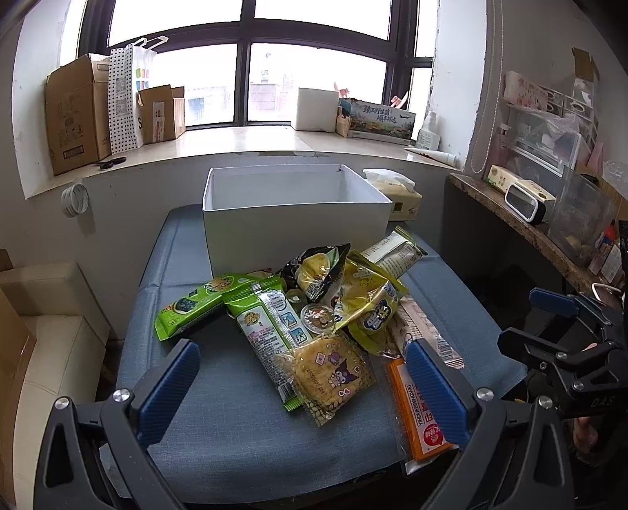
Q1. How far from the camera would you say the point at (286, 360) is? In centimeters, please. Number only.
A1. 23.1

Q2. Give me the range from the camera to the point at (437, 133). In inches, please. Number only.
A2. 32.3

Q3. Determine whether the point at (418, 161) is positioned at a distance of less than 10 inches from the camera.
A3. nope

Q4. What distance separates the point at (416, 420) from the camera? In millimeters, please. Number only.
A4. 207

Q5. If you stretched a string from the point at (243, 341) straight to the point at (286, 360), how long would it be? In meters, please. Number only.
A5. 0.083

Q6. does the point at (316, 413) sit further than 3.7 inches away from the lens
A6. yep

